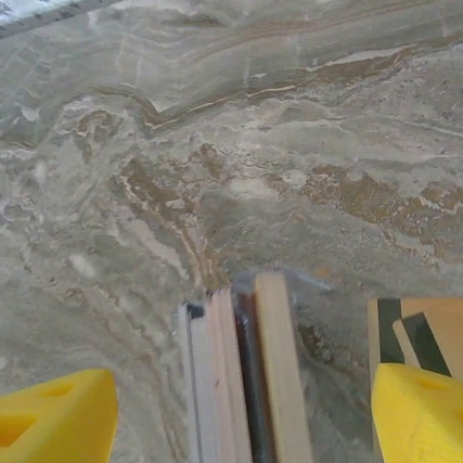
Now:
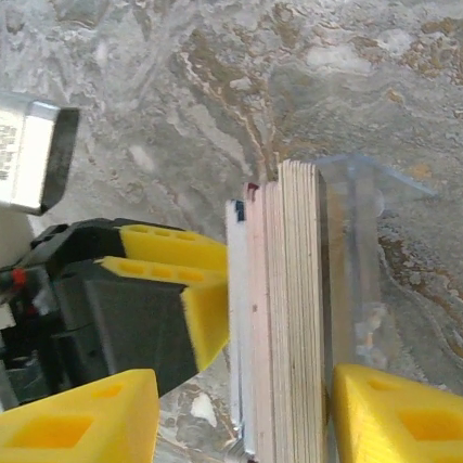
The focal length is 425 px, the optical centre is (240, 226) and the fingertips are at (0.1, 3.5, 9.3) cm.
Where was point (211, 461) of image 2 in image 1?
out of view
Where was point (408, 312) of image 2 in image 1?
[324, 383]
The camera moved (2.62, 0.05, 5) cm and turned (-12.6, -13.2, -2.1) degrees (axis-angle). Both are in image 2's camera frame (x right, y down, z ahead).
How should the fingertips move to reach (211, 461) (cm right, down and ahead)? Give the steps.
Match in image 1: out of view, so can't triangulate
Depth ≈ 25.9 cm
Right of the camera ≈ -1.7 cm
Down from the camera ≈ 14.5 cm
Offset = (right, down, depth) - fingertips = (-1.7, 14.5, 25.9) - (0.1, 3.5, 9.3) = (-1.8, 11.0, 16.6) cm
Would the fingertips close on that exact spot? no
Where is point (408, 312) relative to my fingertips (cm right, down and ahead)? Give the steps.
Match in image 1: (324, 383)
Lens distortion: small
Without the rotation = (324, 383) rotated by (12.6, 13.2, 2.1) degrees = (420, 295)
Disparity in y = 295 - 312 = -17 px
Pixels from centre = 295 - 226 = 69 px
Depth = (focal length · move down - pixels from centre · move ahead) / disparity = (425 · 0.05 - 69 · 5) / (-17) = (21.25 - 345) / (-17) = -323.75 / (-17) = 19.0 cm
Right of the camera = (x - centre x) · depth / focal length = (408 - 240) · 19.0 / 425 = 7.5 cm
Down from the camera = (y - centre y) · depth / focal length = (312 - 226) · 19.0 / 425 = 3.8 cm
Offset = (right, down, depth) - fingertips = (7.5, 3.8, 19.0) - (0.1, 3.5, 9.3) = (7.4, 0.3, 9.7) cm
Would the fingertips close on that exact spot? no
